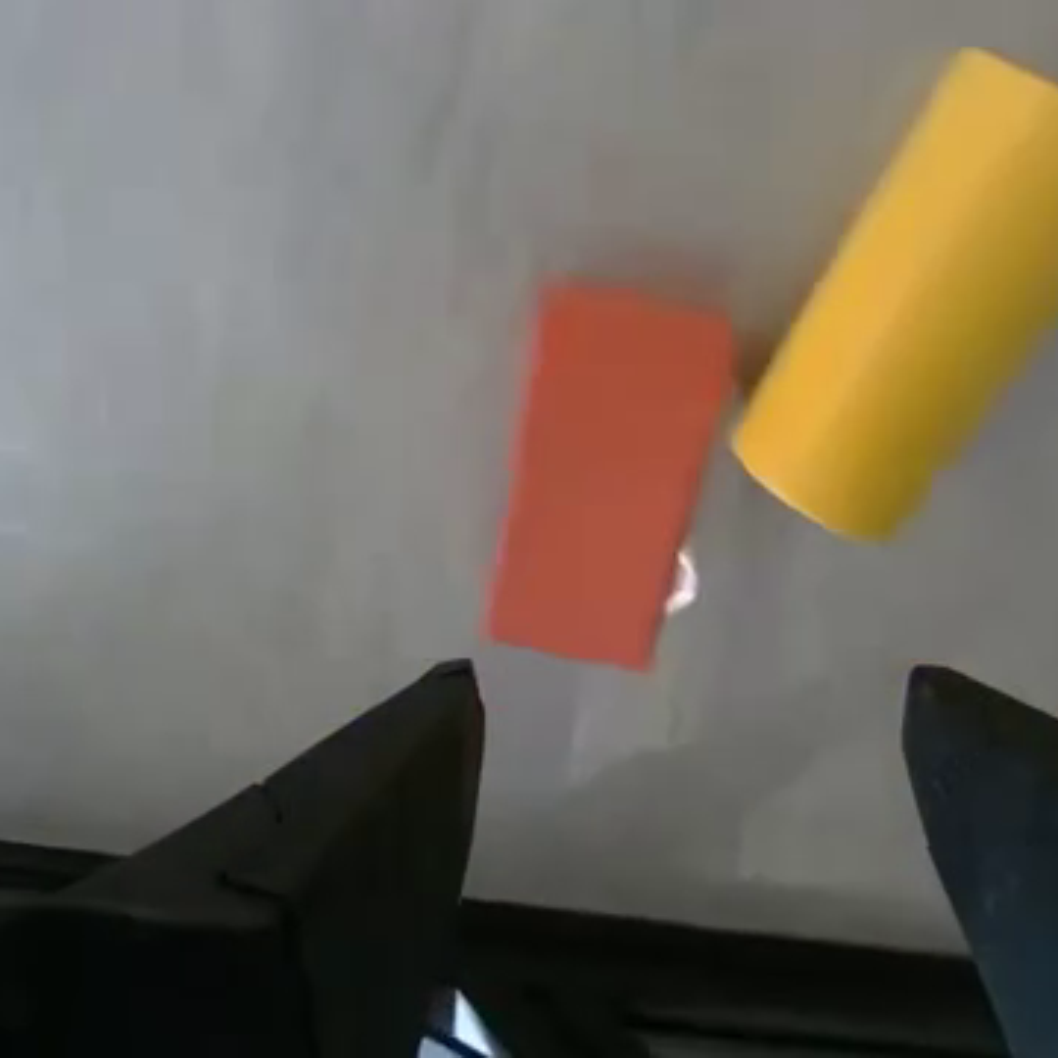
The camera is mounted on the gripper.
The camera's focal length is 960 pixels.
If a vertical line is drawn on the image halfway between the red block at (633, 354) and the yellow cylinder at (1018, 180), is the yellow cylinder at (1018, 180) to its right or left? right
Is the red block at (633, 354)'s pixel column index in the image lower than the yellow cylinder at (1018, 180)'s? yes
Which of the red block at (633, 354) or the yellow cylinder at (1018, 180) sits with a smaller gap to the image's upper border? the yellow cylinder
In a top-to-bottom list of what's in the photo, would the yellow cylinder at (1018, 180) be placed ahead of the red block at (633, 354)? yes
